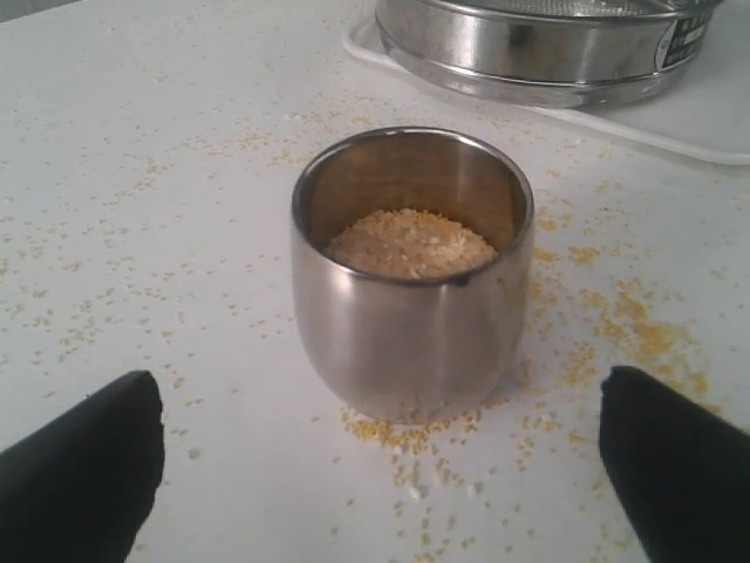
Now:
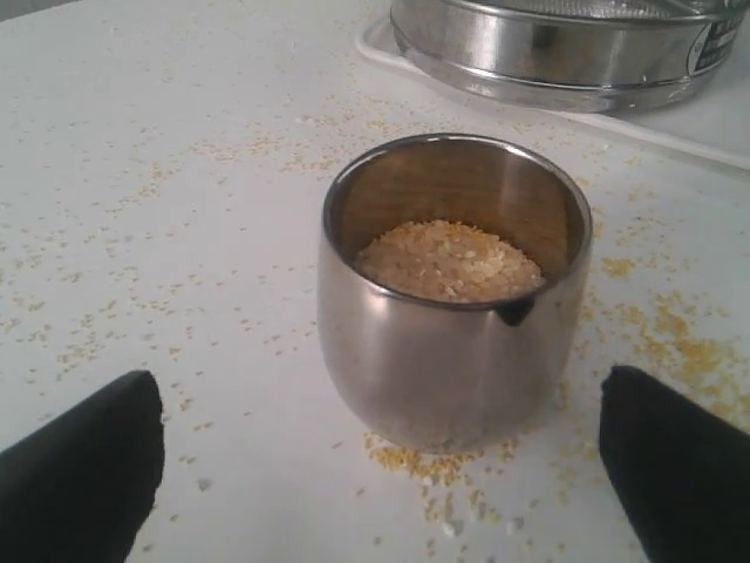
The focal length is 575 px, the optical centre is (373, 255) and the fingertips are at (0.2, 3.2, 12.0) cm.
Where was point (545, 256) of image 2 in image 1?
[502, 241]
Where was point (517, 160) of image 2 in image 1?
[469, 149]
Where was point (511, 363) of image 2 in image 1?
[465, 335]
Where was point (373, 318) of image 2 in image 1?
[341, 298]
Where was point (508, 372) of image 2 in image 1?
[462, 344]
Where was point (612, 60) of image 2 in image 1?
[585, 57]
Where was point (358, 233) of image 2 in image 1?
[328, 221]
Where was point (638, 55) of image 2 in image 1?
[608, 52]
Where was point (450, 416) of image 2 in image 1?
[414, 387]
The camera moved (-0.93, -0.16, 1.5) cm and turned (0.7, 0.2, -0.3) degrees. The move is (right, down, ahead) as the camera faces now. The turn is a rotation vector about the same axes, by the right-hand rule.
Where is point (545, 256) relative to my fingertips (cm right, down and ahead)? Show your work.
Match in image 1: (502, 241)
Lens distortion: small
Without the rotation = (502, 241) rotated by (-0.7, -0.2, 0.3) degrees = (500, 249)
Disparity in x = 500 - 545 = -45 px
Pixels from centre = 500 - 373 = 127 px
Depth = (focal length · move right - pixels from centre · move ahead) / disparity = (575 · (-0.93) - 127 · 1.5) / (-45) = (-534.75 - 190.5) / (-45) = -725.25 / (-45) = 16.1 cm
Right of the camera = (x - centre x) · depth / focal length = (545 - 373) · 16.1 / 575 = 4.8 cm
Down from the camera = (y - centre y) · depth / focal length = (256 - 255) · 16.1 / 575 = 0.0 cm
From the fingertips = (right, down, depth) - fingertips = (4.8, 0.0, 16.1) - (0.2, 3.2, 12.0) = (4.6, -3.2, 4.1) cm
Between the fingers? no
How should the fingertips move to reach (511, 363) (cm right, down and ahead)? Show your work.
Match in image 1: (465, 335)
Lens distortion: small
Without the rotation = (465, 335) rotated by (-0.7, -0.2, 0.3) degrees = (463, 343)
Disparity in x = 463 - 511 = -48 px
Pixels from centre = 463 - 373 = 90 px
Depth = (focal length · move right - pixels from centre · move ahead) / disparity = (575 · (-0.93) - 90 · 1.5) / (-48) = (-534.75 - 135) / (-48) = -669.75 / (-48) = 14.0 cm
Right of the camera = (x - centre x) · depth / focal length = (511 - 373) · 14.0 / 575 = 3.4 cm
Down from the camera = (y - centre y) · depth / focal length = (363 - 255) · 14.0 / 575 = 2.6 cm
From the fingertips = (right, down, depth) - fingertips = (3.4, 2.6, 14.0) - (0.2, 3.2, 12.0) = (3.2, -0.6, 2.0) cm
Between the fingers? no
